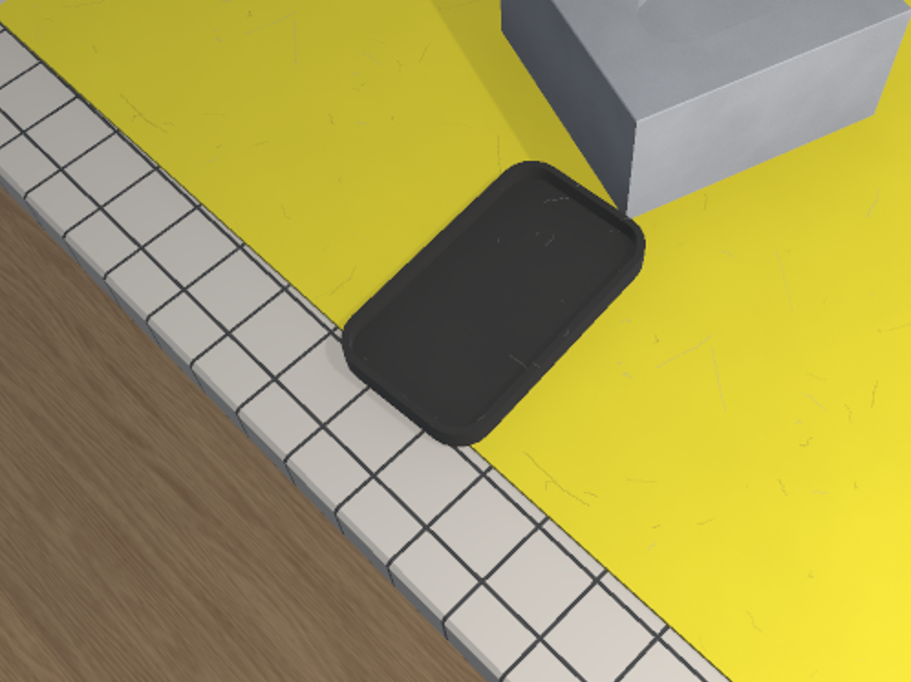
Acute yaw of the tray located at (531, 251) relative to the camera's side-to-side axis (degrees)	48 degrees
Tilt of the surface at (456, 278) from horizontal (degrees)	0 degrees
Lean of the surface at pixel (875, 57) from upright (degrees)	0 degrees
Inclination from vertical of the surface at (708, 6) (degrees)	90 degrees
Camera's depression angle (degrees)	61 degrees
